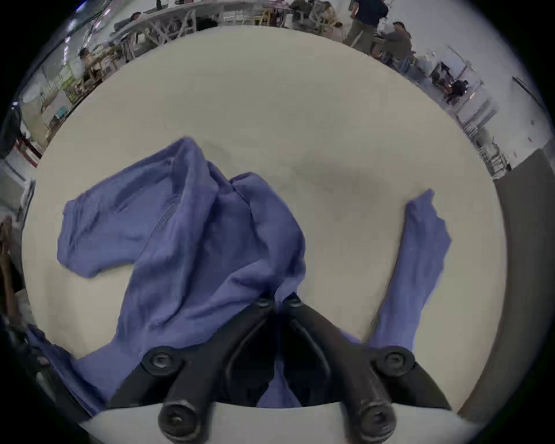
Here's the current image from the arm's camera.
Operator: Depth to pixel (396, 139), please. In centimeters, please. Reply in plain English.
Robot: I'd say 19.2 cm.
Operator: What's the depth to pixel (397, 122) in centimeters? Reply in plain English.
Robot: 19.9 cm from the camera.
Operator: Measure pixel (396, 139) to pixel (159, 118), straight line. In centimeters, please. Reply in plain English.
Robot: 36.3 cm or so.
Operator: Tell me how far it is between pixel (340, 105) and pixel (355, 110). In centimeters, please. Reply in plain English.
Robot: approx 2.6 cm
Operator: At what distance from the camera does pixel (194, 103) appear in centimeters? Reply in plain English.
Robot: Depth: 17.8 cm.
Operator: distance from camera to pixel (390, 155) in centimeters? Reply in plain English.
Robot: 19.1 cm from the camera.
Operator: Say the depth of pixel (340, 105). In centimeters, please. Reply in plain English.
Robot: Estimated at 19.3 cm.
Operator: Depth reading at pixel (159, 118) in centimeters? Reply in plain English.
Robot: The camera is 17.0 cm from pixel (159, 118).
